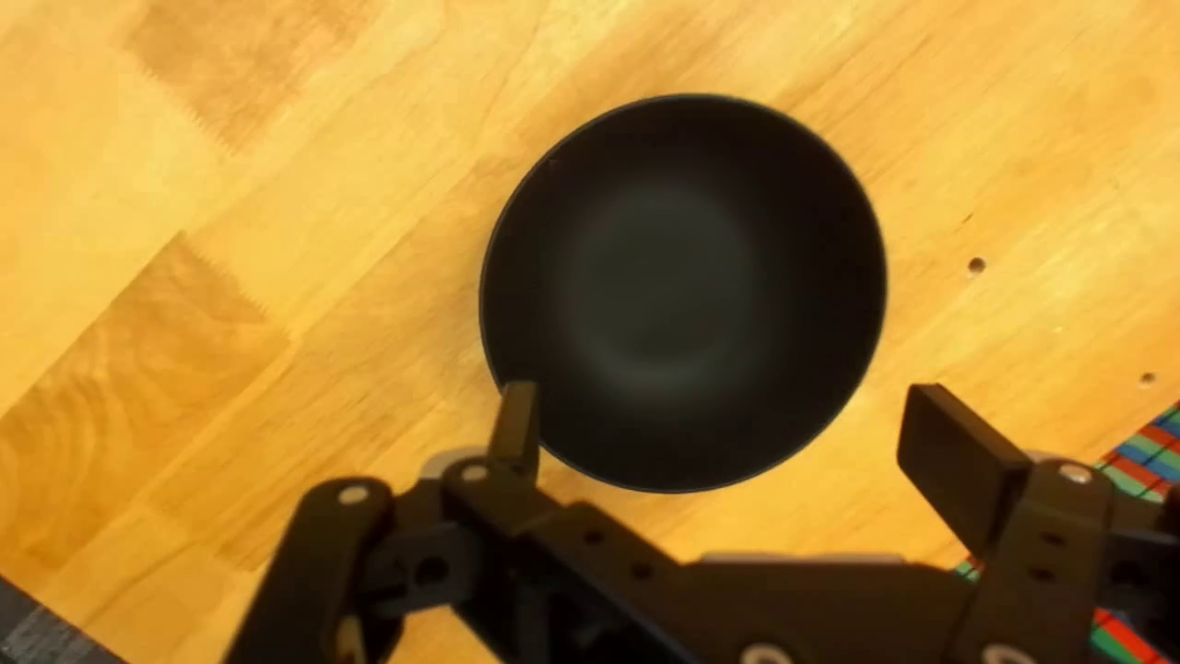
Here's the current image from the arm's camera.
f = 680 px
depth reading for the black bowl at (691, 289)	0.361 metres
